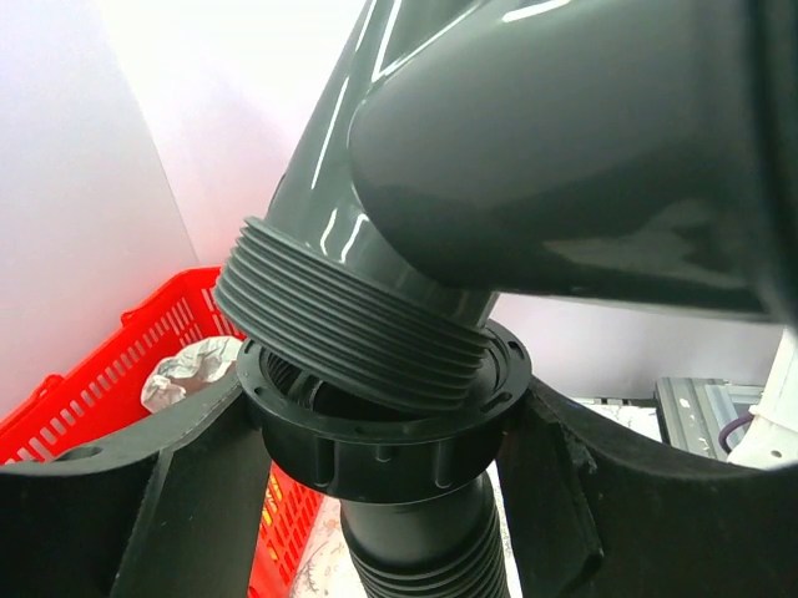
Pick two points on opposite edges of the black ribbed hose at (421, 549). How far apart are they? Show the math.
Real size ≈ 3.8 cm
Endpoints: (354, 563), (498, 535)
Size in the image = sqrt((498 - 354)^2 + (563 - 535)^2) = 147 px
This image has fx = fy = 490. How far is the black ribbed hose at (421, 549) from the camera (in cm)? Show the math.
Distance = focal length * real size / size in the image = 490 * 3.8 / 147 = 12.7 cm
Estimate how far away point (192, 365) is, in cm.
68.6
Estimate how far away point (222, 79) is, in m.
0.675
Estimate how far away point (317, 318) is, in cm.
9.1
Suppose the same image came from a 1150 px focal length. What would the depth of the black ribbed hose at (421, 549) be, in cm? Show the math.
Distance = focal length * real size / size in the image = 1150 * 3.8 / 147 = 29.7 cm
